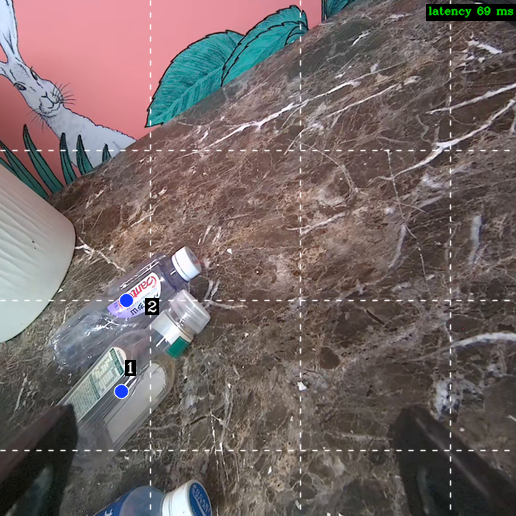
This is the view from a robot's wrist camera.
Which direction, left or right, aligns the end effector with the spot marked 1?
Left

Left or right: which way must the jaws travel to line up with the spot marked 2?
Left

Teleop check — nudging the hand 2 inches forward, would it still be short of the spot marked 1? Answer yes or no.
Yes

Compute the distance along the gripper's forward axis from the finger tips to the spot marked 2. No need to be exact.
8 inches

